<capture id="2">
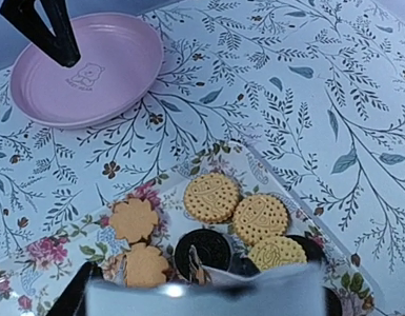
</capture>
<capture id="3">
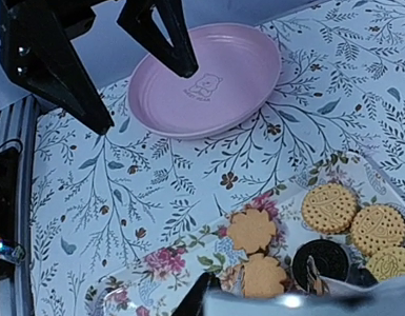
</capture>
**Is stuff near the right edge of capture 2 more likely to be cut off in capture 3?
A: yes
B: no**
A

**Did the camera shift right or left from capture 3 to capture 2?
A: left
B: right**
B

